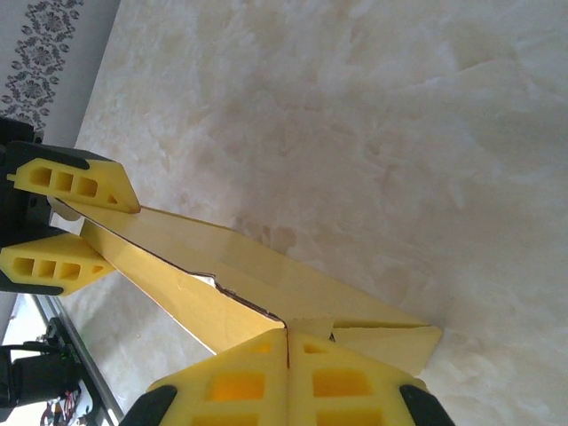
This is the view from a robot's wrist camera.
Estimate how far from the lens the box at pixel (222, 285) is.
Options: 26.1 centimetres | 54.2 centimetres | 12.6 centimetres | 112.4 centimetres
12.6 centimetres
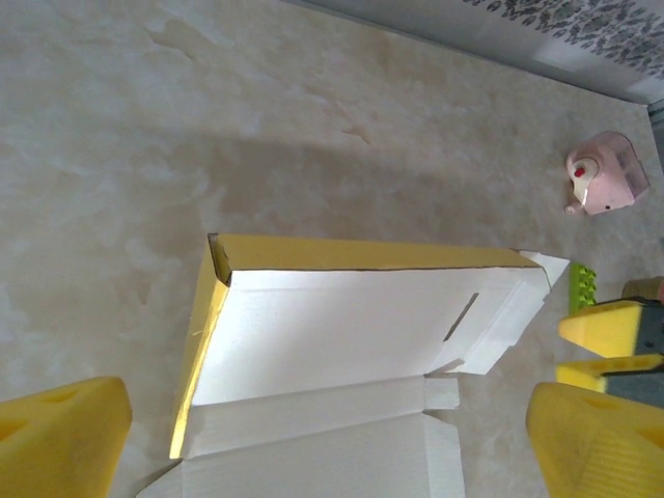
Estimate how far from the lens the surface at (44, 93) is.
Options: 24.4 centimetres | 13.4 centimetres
24.4 centimetres
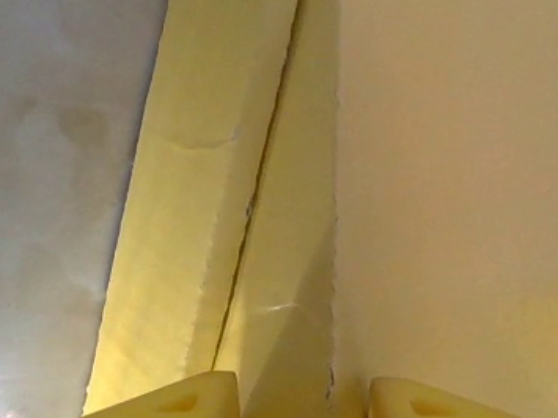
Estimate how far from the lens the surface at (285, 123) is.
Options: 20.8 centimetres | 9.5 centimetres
9.5 centimetres
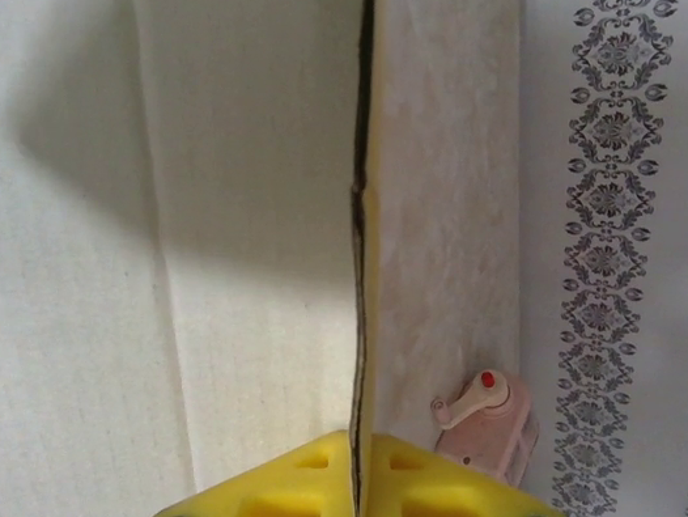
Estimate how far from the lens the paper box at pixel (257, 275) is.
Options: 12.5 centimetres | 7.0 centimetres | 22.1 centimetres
22.1 centimetres
